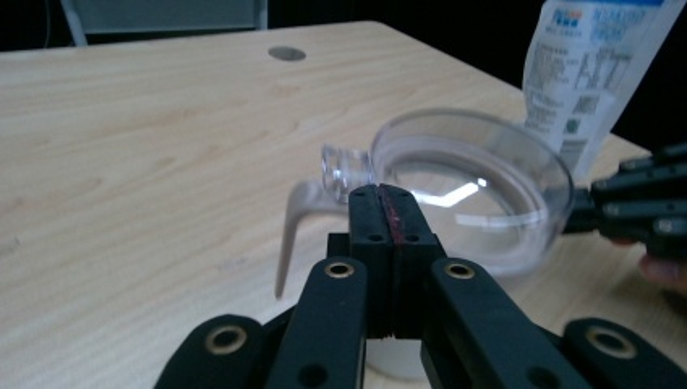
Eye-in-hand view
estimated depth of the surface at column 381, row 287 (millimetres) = 81
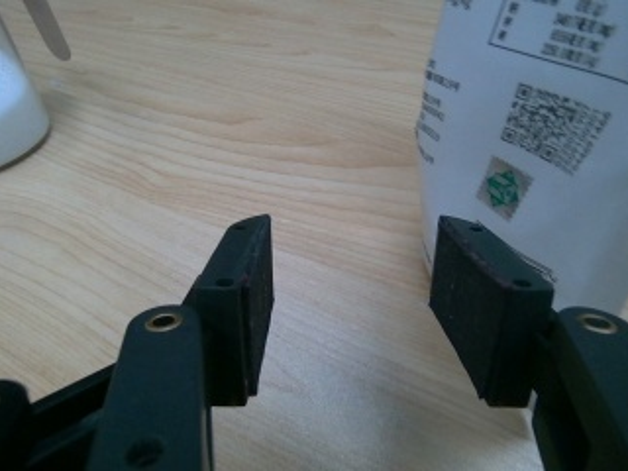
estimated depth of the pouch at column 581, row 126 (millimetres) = 87
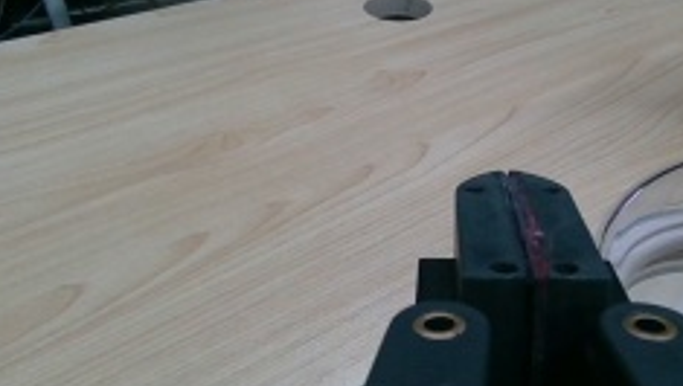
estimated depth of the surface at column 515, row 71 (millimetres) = 378
